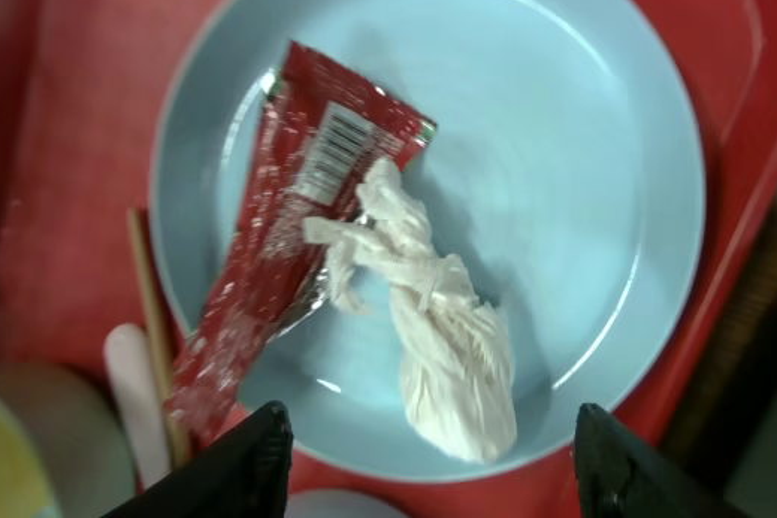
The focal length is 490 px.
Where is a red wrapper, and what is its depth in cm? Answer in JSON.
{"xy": [281, 236], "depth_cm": 15.8}
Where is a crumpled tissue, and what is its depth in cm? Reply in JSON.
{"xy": [444, 353], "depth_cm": 14.7}
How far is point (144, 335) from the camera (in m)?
0.204
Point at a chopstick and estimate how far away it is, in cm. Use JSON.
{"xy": [148, 309], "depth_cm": 20.0}
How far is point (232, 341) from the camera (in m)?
0.162
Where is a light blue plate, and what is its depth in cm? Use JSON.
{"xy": [558, 158], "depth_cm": 16.2}
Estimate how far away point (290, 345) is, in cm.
18.9
